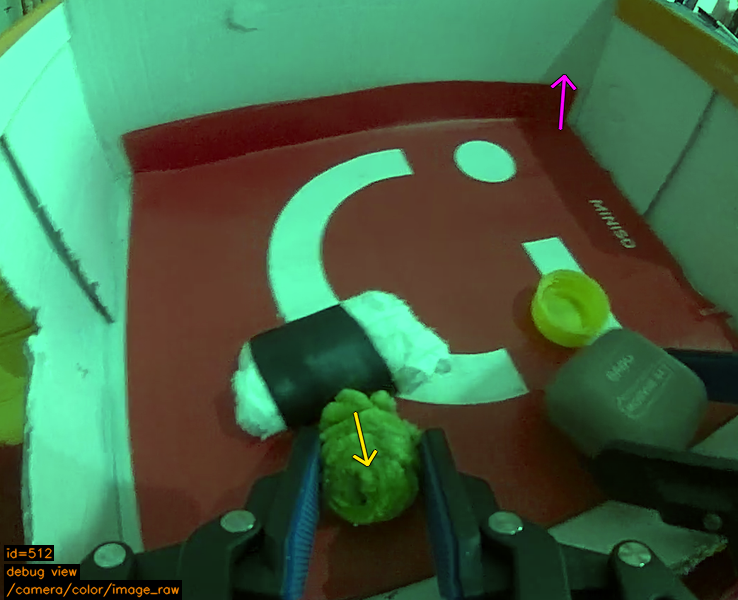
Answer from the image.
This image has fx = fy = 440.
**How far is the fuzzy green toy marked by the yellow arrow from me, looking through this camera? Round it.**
10 cm

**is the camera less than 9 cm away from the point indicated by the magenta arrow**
no

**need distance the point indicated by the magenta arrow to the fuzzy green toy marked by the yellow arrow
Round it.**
24 cm

